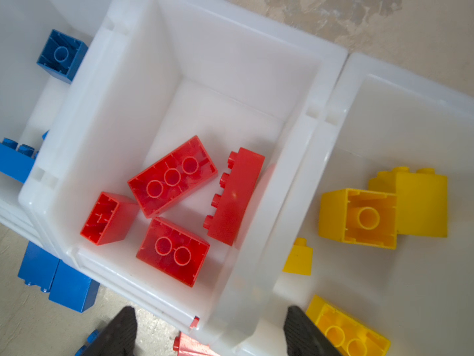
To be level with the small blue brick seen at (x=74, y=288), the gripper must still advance 7.2 centimetres.
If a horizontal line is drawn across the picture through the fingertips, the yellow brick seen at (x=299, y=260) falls above it.
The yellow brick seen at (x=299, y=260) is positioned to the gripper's right.
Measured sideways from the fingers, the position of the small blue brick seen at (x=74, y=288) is 11.1 centimetres to the left.
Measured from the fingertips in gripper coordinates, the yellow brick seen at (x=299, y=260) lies 6.7 centimetres to the right, 2.8 centimetres down and 6.5 centimetres forward.
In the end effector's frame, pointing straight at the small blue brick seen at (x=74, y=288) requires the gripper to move down.
